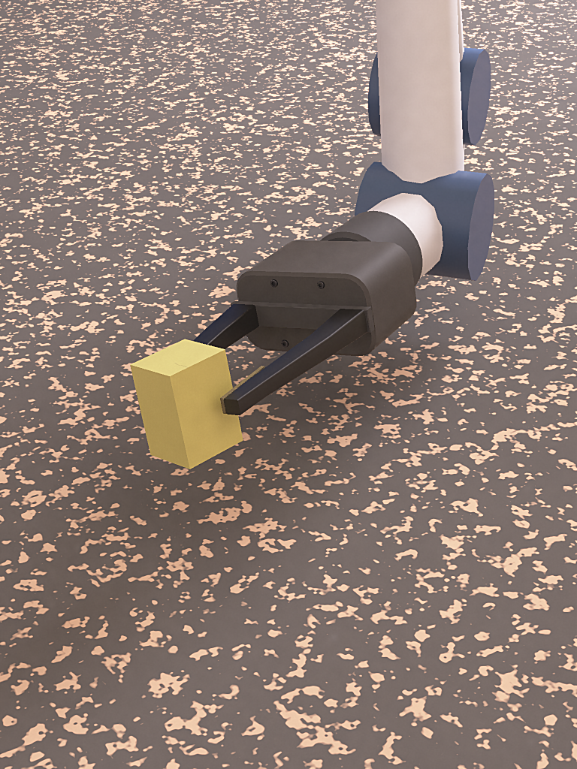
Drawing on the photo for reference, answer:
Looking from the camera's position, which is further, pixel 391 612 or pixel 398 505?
pixel 398 505

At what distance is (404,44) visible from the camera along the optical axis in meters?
0.977

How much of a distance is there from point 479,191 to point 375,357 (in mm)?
138

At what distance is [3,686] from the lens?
0.690 metres

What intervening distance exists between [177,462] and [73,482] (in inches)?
4.71

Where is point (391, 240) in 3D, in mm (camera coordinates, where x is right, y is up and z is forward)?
(68, 95, 908)

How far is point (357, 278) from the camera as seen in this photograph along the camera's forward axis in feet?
2.743

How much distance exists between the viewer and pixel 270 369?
77.9 centimetres

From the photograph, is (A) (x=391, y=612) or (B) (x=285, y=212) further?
(B) (x=285, y=212)

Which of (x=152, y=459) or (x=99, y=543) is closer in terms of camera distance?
(x=99, y=543)

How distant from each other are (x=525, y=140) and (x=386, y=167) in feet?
1.464

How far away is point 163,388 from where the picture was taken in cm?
74.1

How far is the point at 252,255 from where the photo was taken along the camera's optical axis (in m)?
1.157

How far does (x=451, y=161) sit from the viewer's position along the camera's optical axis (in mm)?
980

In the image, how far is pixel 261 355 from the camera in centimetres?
99.7

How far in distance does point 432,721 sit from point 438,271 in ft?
1.339

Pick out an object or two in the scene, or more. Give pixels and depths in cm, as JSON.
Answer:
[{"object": "block", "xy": [185, 402], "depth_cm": 74.3}]

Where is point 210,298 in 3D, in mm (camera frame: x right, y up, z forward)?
(-61, 68, 1084)
